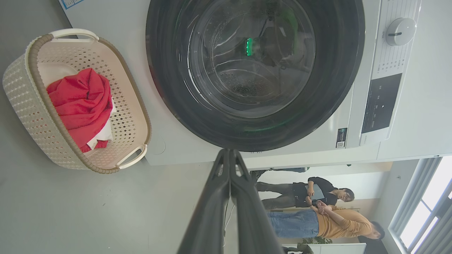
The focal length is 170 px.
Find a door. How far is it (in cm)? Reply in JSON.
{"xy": [254, 134], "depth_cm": 47.0}
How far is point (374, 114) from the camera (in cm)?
43.7
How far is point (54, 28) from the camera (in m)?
0.373
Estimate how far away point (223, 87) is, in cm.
46.3
